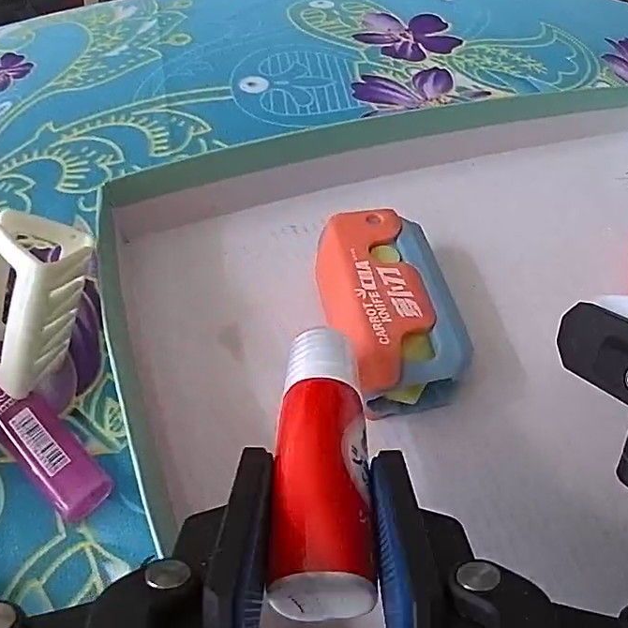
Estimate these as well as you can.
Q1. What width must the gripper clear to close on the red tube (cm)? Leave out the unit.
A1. 1.8

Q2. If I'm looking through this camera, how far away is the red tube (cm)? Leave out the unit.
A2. 10.8

